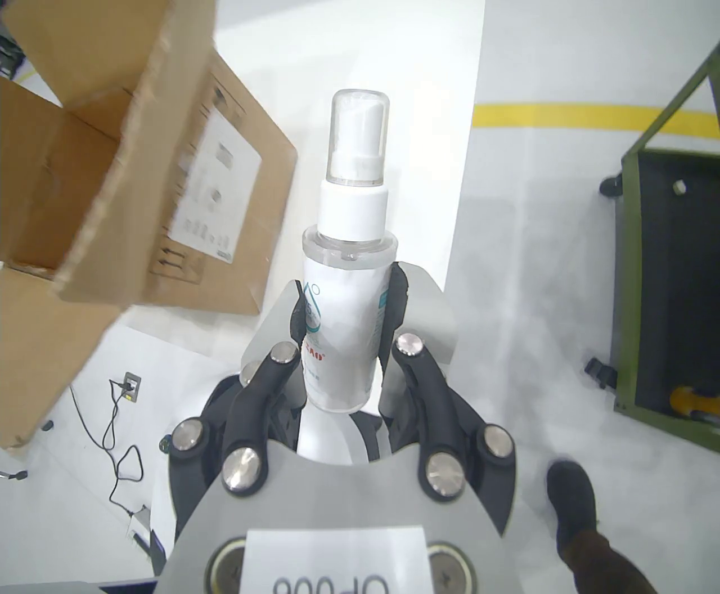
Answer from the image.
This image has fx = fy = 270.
- spatial distance the surface at (161, 373) to the surface at (623, 336) (cm): 161.9
- distance from camera to the surface at (53, 416) (cm): 137.5
- more distant: the surface at (161, 373) or the surface at (623, 336): surface at (161, 373)
- farther from viewpoint the surface at (584, 189) vs the surface at (158, 346): surface at (158, 346)
